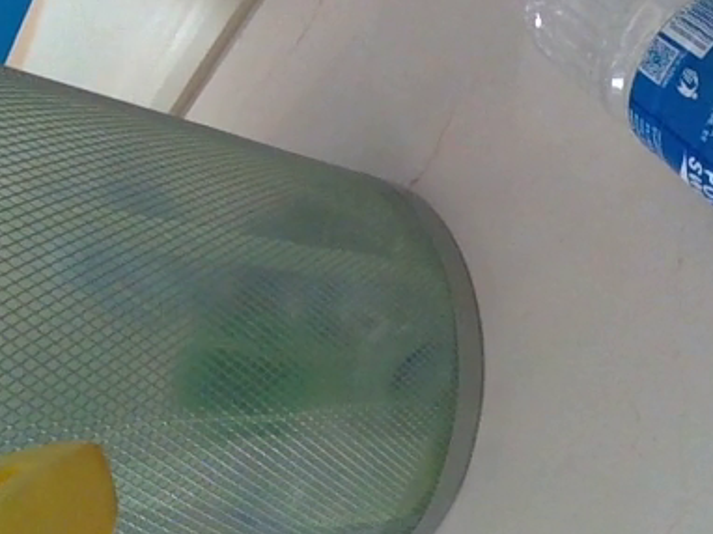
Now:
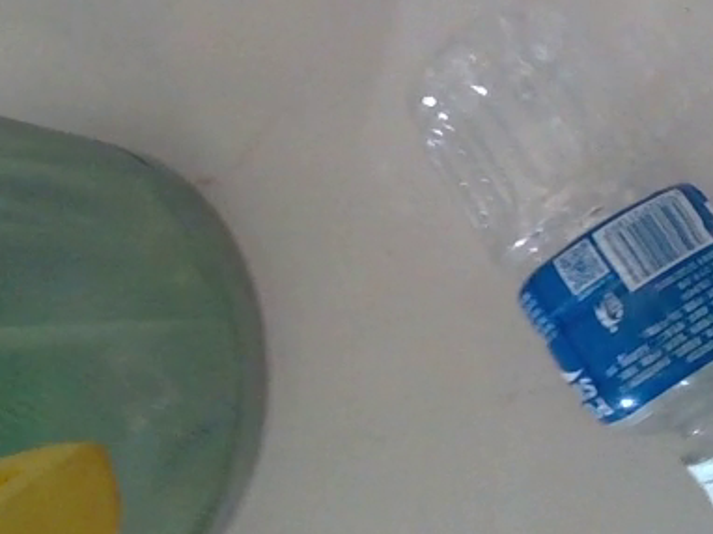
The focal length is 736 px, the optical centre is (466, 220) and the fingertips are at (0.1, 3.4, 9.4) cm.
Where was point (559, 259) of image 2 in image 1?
[640, 63]
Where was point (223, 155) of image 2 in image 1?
[423, 154]
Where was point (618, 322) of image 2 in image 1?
[697, 87]
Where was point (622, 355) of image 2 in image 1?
[709, 116]
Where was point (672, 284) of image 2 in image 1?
out of view
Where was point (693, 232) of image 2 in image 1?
out of view
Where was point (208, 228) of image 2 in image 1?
[419, 212]
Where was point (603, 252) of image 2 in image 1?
[672, 39]
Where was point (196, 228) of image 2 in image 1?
[410, 213]
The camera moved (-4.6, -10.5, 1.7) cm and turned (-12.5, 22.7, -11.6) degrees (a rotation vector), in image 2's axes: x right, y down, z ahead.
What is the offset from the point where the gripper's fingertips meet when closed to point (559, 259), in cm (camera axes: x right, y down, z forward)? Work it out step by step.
In image 1: (640, 63)
Lens distortion: small
With the camera's turn undone = (640, 63) rotated by (12.5, -22.7, 11.6) degrees = (393, -100)
Disparity in y = -100 - 259 = -359 px
Pixels from centre = -100 - 220 = -320 px
Depth = (focal length * move down - pixels from centre * move ahead) / disparity = (736 * (-10.5) - (-320) * 1.7) / (-359) = (-7728 - (-544)) / (-359) = -7184 / (-359) = 20.0 cm
Right of the camera = (x - centre x) * depth / focal length = (559 - 466) * 20.0 / 736 = 2.5 cm
Down from the camera = (y - centre y) * depth / focal length = (259 - 220) * 20.0 / 736 = 1.1 cm
Offset = (right, down, depth) - fingertips = (2.5, 1.1, 20.0) - (0.1, 3.4, 9.4) = (2.4, -2.3, 10.6) cm
If I closed now, would that point be between the fingertips? no
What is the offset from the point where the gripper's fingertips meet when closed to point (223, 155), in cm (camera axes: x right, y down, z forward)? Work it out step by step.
In image 1: (423, 154)
Lens distortion: small
With the camera's turn undone = (423, 154) rotated by (12.5, -22.7, 11.6) degrees = (133, -73)
Disparity in y = -73 - 155 = -228 px
Pixels from centre = -73 - 220 = -293 px
Depth = (focal length * move down - pixels from centre * move ahead) / disparity = (736 * (-10.5) - (-293) * 1.7) / (-228) = (-7728 - (-498.1)) / (-228) = -7229.9 / (-228) = 31.7 cm
Right of the camera = (x - centre x) * depth / focal length = (223 - 466) * 31.7 / 736 = -10.5 cm
Down from the camera = (y - centre y) * depth / focal length = (155 - 220) * 31.7 / 736 = -2.8 cm
Offset = (right, down, depth) - fingertips = (-10.5, -2.8, 31.7) - (0.1, 3.4, 9.4) = (-10.6, -6.2, 22.3) cm
If I closed now, would that point be between the fingertips? no
